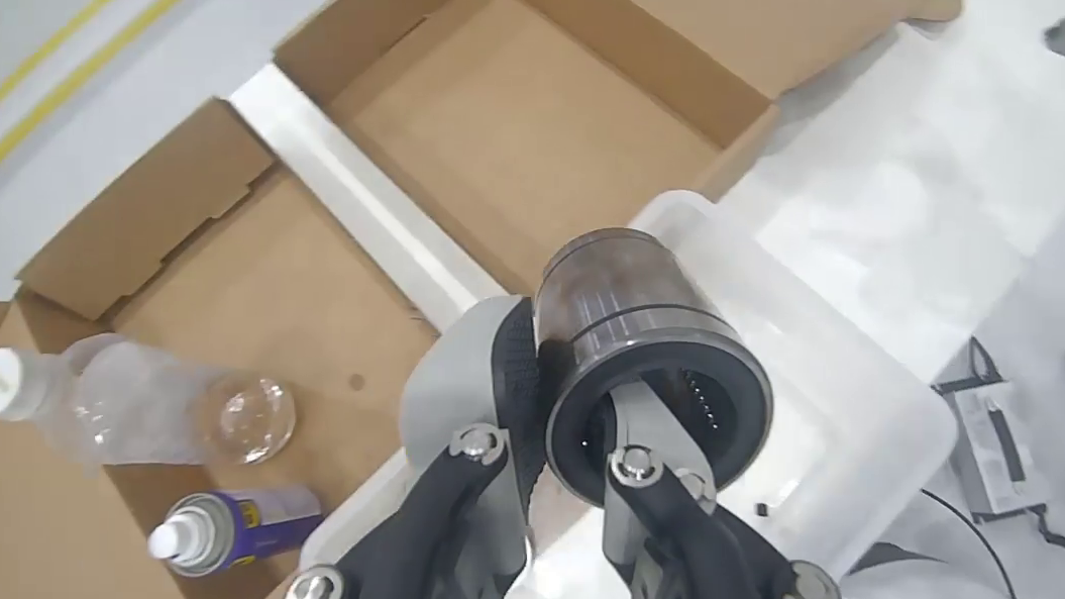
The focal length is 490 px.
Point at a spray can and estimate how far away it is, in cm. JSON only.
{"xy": [206, 533], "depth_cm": 24.8}
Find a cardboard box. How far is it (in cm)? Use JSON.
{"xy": [592, 37], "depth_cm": 40.2}
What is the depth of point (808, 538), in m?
0.31
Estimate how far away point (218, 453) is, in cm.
31.0
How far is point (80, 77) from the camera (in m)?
1.55
